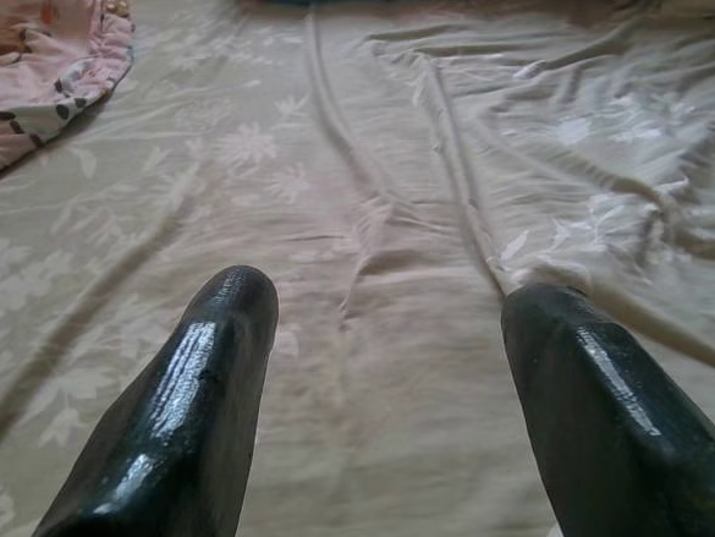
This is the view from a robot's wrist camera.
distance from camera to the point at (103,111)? 69.7 centimetres
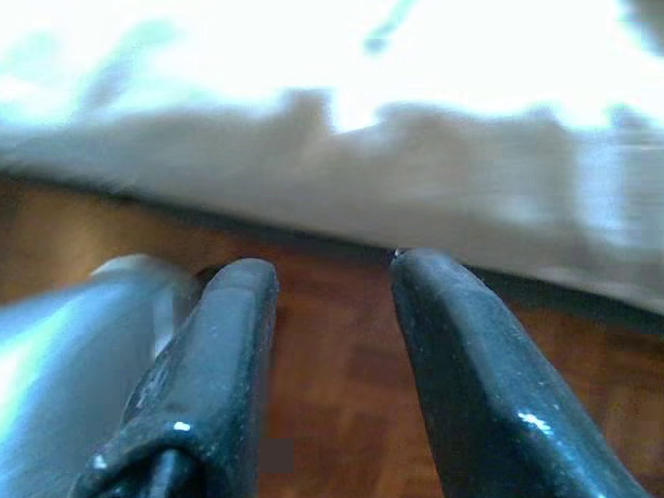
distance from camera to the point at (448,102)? 19.5 centimetres
